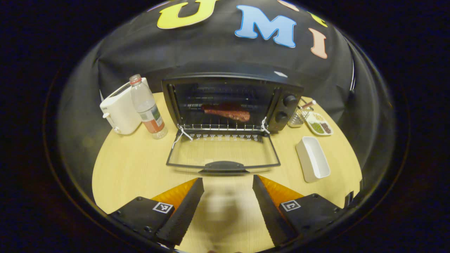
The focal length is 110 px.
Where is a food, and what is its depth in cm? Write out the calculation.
Pixel: (229, 110)
Opposite edges: (203, 104), (249, 115)
Span in pixels = sqrt((249 - 203)^2 + (115 - 104)^2) = 47 px
Actual span: about 12.9 cm
Distance = focal length * actual span / span in pixels = 110 * 12.9 / 47 = 30.2 cm
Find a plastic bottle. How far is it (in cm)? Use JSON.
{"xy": [142, 98], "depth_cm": 21.6}
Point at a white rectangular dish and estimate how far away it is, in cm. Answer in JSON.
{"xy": [308, 143], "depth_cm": 29.4}
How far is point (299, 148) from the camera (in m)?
0.289
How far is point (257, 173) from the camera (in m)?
0.255
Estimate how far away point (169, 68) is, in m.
0.465
